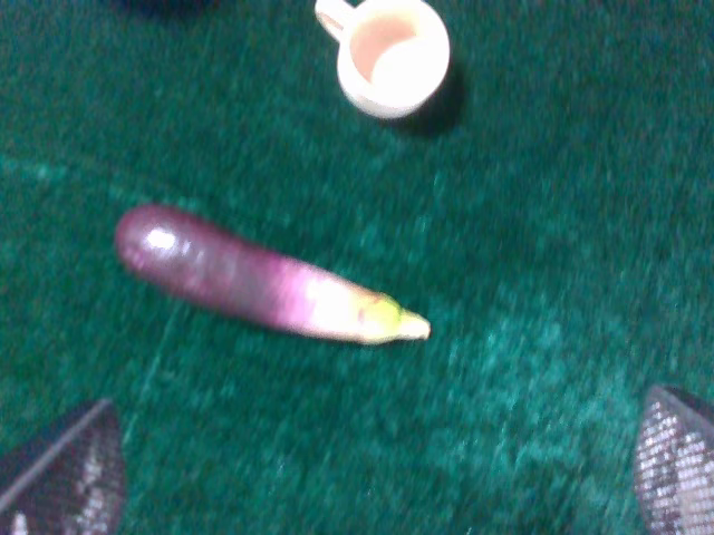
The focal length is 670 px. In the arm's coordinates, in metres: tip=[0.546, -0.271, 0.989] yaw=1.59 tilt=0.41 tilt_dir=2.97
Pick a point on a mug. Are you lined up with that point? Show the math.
Mug: pixel (393, 55)
Going straight down, the gripper lands at: (327, 332)
Error right in the image ≈ 0.041 m
Error up in the image ≈ 0.156 m
Image right, in the arm's axes = (cos(yaw), sin(yaw)) = (cos(1.59), sin(1.59)) = (-0.019, 1.000)
Image up, in the arm's axes = (-sin(yaw), cos(yaw)) = (-1.000, -0.019)
Move = error right × image right + error up × image up = 0.041 × (-0.019, 1.000) + 0.156 × (-1.000, -0.019) = (-0.157, 0.038) m
Target = tip + move = (0.546, -0.271) + (-0.157, 0.038) = (0.389, -0.233) m
Distance to move = √((-0.157)² + 0.038²) = 0.162 m
Lined up (within 0.02 m)? 0.162 ≥ 0.02, so no
